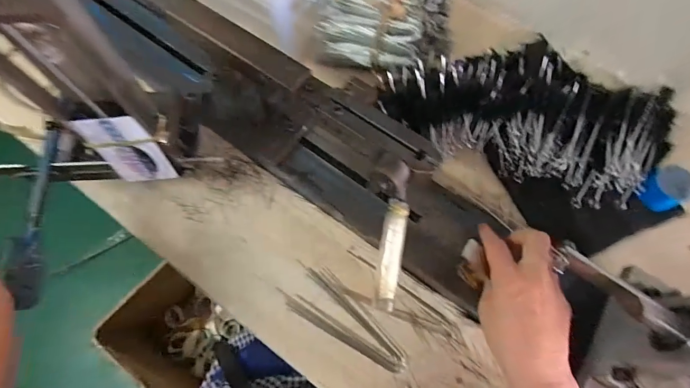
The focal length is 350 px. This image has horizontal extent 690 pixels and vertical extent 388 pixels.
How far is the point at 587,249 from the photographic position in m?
0.448

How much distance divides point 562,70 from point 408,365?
37.9 centimetres

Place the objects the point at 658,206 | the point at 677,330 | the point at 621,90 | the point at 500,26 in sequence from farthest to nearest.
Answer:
the point at 500,26, the point at 658,206, the point at 621,90, the point at 677,330

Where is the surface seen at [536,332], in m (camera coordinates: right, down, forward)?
(0.161, 0.116, 0.295)

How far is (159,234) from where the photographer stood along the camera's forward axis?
0.421 meters

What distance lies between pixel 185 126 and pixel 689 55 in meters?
0.707

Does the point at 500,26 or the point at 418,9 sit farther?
the point at 500,26

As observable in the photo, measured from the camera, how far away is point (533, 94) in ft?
1.388

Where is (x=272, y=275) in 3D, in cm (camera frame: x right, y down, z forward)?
(-8.4, 9.6, 41.0)

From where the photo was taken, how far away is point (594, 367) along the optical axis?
31.7 centimetres

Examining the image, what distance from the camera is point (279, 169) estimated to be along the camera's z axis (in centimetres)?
42.0

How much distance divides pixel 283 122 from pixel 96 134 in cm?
18.3

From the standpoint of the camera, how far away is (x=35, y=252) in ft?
1.131

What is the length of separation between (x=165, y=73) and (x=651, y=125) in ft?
1.912

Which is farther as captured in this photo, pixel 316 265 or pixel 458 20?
pixel 458 20

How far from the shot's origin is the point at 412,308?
0.409m

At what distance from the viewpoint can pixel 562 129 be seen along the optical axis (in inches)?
17.33

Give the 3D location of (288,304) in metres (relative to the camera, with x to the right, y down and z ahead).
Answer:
(-0.065, 0.125, 0.399)

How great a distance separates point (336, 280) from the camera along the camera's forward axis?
1.366ft

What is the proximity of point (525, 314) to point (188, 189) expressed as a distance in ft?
1.297

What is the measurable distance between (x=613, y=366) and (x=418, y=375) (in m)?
0.180

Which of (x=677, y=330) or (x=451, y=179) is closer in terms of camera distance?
(x=677, y=330)

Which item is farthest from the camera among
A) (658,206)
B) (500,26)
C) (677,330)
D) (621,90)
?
(500,26)
